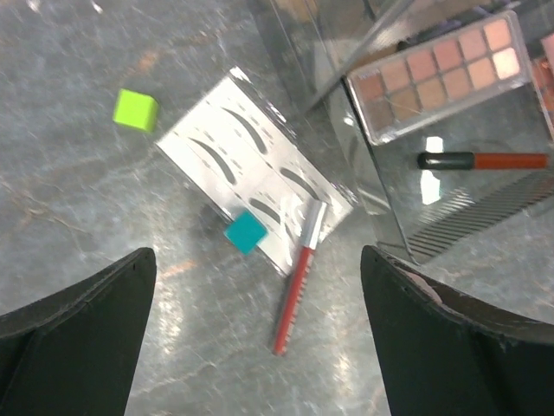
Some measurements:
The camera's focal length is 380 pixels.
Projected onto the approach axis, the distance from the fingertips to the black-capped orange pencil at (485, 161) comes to 0.11 m.
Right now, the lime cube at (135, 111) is 0.18 m from the gripper tips.
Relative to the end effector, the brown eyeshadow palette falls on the right.
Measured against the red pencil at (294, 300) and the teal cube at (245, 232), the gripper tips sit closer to the teal cube.
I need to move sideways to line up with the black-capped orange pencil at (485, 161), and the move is 0.16 m right.
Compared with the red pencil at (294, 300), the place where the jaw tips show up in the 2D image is higher.
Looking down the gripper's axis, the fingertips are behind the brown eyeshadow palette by 0.16 m.
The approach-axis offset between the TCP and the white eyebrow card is 0.14 m.
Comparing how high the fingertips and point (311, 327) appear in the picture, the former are higher.
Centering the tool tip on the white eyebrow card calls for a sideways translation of 0.02 m left.
